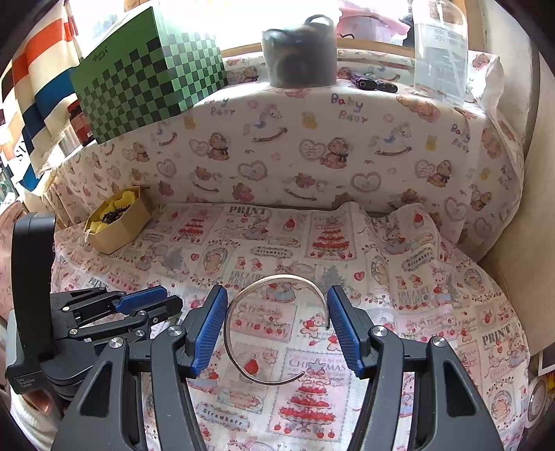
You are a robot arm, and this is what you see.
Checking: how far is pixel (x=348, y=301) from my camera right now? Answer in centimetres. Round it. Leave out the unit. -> 10
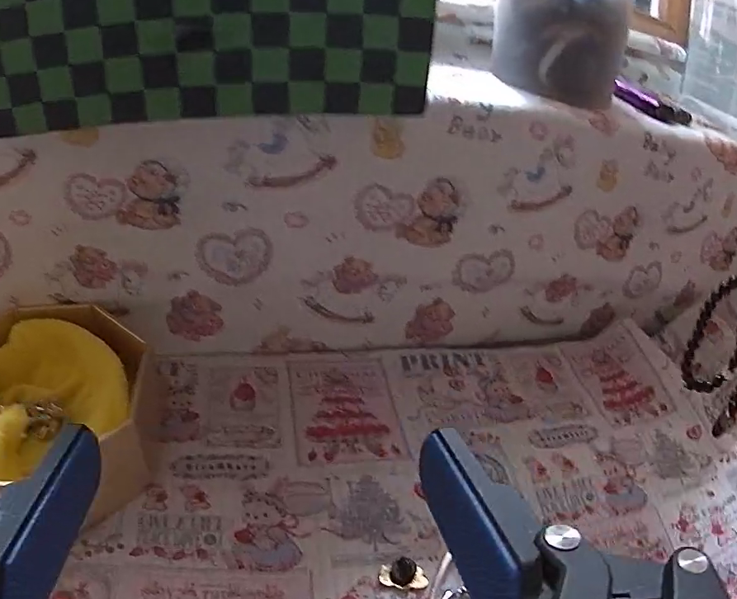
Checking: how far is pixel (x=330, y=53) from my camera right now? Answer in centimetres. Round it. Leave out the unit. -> 17
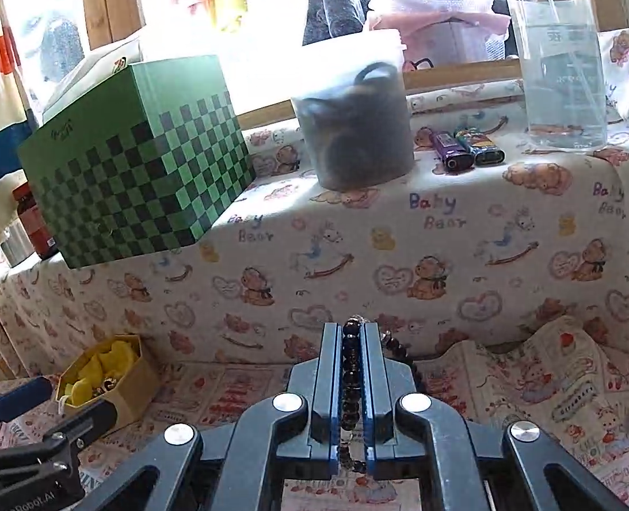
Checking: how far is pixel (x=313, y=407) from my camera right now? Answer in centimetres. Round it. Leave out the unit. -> 8
